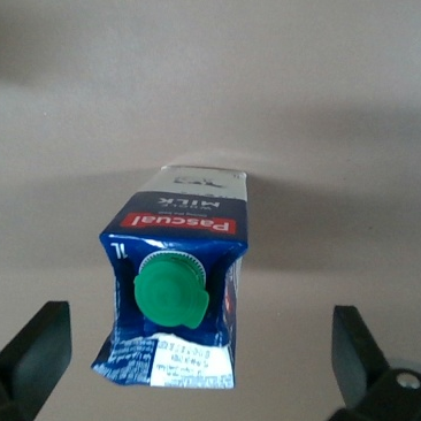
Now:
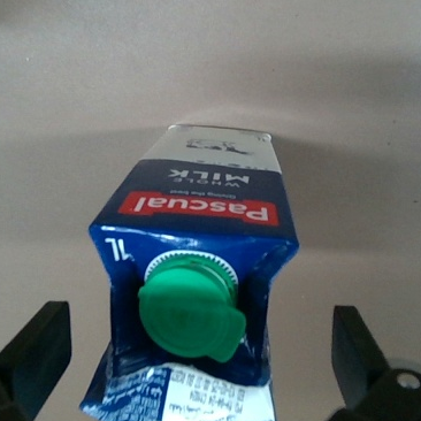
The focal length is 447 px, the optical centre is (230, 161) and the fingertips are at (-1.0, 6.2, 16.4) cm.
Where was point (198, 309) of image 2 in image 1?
[176, 291]
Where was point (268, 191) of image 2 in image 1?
[233, 212]
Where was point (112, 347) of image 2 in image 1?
[115, 321]
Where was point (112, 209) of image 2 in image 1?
[116, 224]
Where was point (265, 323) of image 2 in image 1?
[222, 301]
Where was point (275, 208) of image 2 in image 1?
[235, 223]
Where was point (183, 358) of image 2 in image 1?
[165, 327]
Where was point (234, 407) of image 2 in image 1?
[202, 364]
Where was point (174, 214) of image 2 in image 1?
[160, 227]
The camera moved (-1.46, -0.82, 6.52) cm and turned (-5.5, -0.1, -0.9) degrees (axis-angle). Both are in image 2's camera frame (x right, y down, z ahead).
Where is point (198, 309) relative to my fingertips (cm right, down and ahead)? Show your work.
Match in image 1: (176, 291)
Lens distortion: small
With the camera's turn undone = (176, 291) rotated by (5.5, 0.1, 0.9) degrees = (176, 245)
Parallax in y = 245 - 309 = -64 px
Pixels from centre = 245 - 161 = 84 px
Depth = (focal length * move down - pixels from centre * move ahead) / parallax = (447 * (-0.82) - 84 * 6.52) / (-64) = (-366.54 - 547.68) / (-64) = -914.22 / (-64) = 14.3 cm
Right of the camera = (x - centre x) * depth / focal length = (198 - 230) * 14.3 / 447 = -1.0 cm
Down from the camera = (y - centre y) * depth / focal length = (309 - 161) * 14.3 / 447 = 4.7 cm
Offset = (right, down, depth) - fingertips = (-1.0, 4.7, 14.3) - (-1.0, 6.2, 16.4) = (0.0, -1.5, -2.1) cm
Would the fingertips close on that exact spot? maybe
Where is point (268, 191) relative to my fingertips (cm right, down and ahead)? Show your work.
Match in image 1: (233, 212)
Lens distortion: small
With the camera's turn undone = (233, 212) rotated by (5.5, 0.1, 0.9) degrees = (233, 169)
Parallax in x = 233 - 268 = -35 px
Pixels from centre = 233 - 230 = 3 px
Depth = (focal length * move right - pixels from centre * move ahead) / parallax = (447 * (-1.46) - 3 * 6.52) / (-35) = (-652.62 - 19.56) / (-35) = -672.18 / (-35) = 19.2 cm
Right of the camera = (x - centre x) * depth / focal length = (268 - 230) * 19.2 / 447 = 1.6 cm
Down from the camera = (y - centre y) * depth / focal length = (191 - 161) * 19.2 / 447 = 1.3 cm
Offset = (right, down, depth) - fingertips = (1.6, 1.3, 19.2) - (-1.0, 6.2, 16.4) = (2.6, -4.9, 2.8) cm
Would the fingertips close on that exact spot? no
